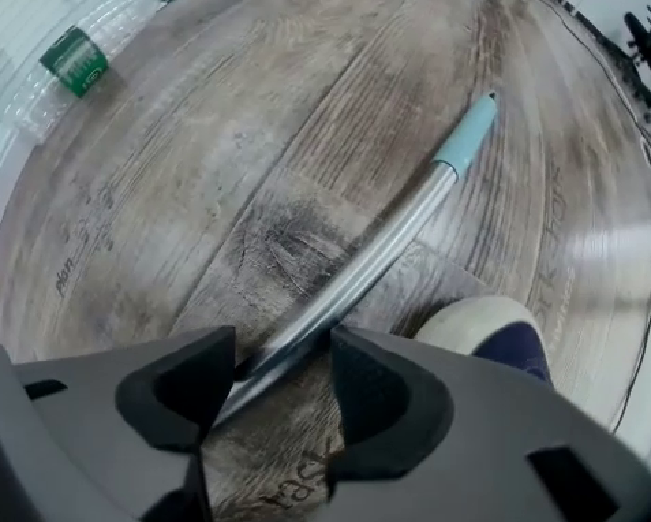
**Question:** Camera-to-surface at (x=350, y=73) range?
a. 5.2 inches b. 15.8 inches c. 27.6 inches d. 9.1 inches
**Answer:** a

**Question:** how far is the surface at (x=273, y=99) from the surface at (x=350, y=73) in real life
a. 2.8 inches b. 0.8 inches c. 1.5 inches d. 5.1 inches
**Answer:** a

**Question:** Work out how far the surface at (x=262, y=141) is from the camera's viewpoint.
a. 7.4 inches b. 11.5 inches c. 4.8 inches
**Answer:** c

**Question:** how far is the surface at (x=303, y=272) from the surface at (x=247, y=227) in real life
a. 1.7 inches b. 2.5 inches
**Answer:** a

